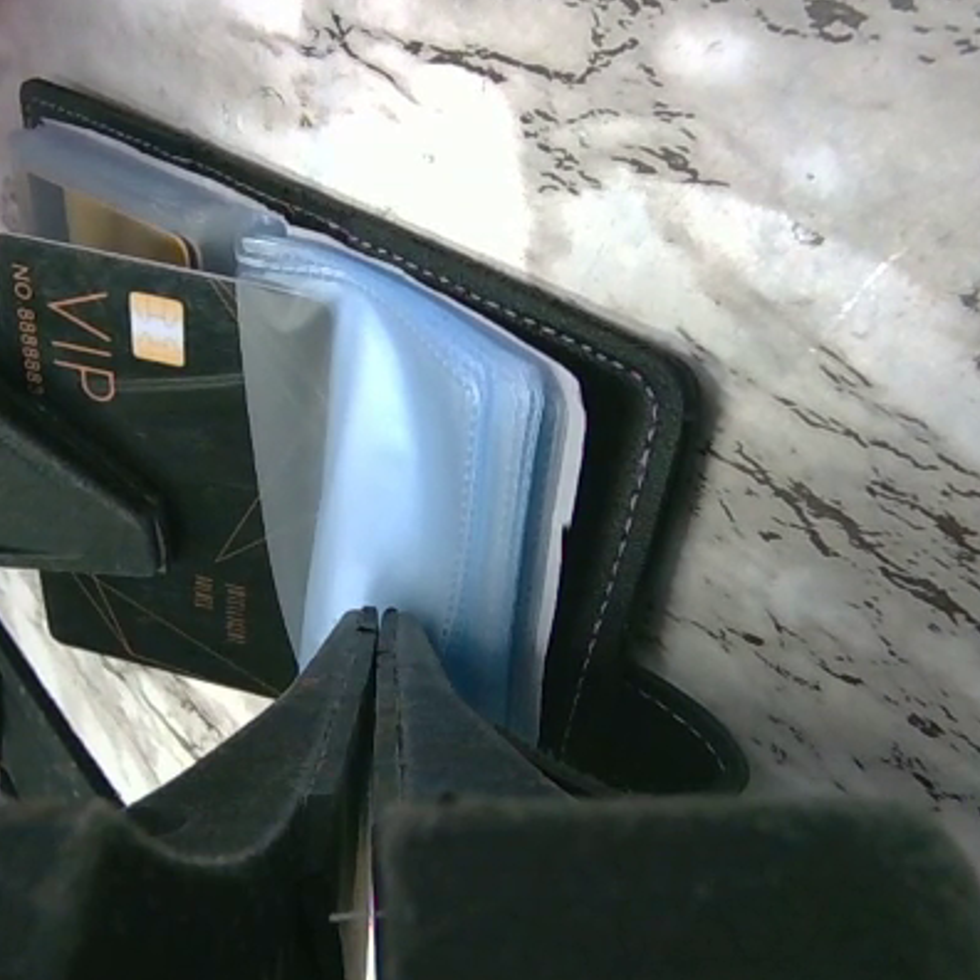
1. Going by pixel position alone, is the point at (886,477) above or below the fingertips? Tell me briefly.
The point at (886,477) appears above the fingertips in the photo.
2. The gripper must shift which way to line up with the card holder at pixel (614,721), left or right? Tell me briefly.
Right, as far as I can tell.
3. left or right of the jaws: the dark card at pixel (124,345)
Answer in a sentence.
The answer is left.
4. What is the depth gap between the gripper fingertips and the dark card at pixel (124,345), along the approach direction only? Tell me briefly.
About 3.5 centimetres.
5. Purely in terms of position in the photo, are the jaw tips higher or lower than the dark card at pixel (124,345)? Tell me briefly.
In the photo, the jaw tips appear lower than the dark card at pixel (124,345).
